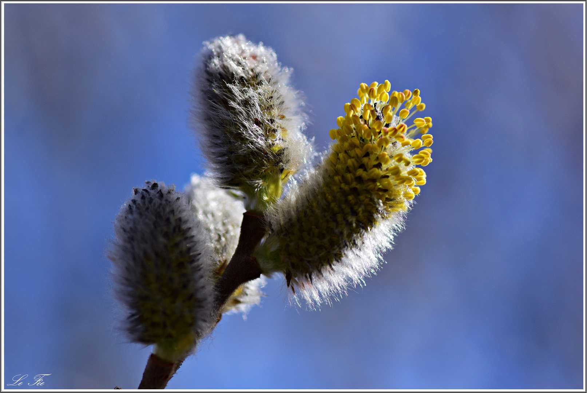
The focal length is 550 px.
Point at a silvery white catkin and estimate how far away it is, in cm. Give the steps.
Pixel: (351, 196)
Edge pixels: (294, 288), (416, 89)
Apparent size = √((416 - 294)² + (288 - 89)²) = 233 px
True size ≈ 3.2 cm
Distance from the camera = focal length · true size / apparent size = 550 · 3.2 / 233 = 7.6 cm
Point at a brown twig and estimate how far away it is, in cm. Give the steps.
Pixel: (223, 291)
Edge pixels: (151, 388), (264, 219)
Apparent size = √((264 - 151)² + (388 - 219)²) = 203 px
True size ≈ 2.8 cm
Distance from the camera = focal length · true size / apparent size = 550 · 2.8 / 203 = 7.6 cm
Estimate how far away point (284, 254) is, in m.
0.074
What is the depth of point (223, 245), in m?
0.087
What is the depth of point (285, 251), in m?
0.074
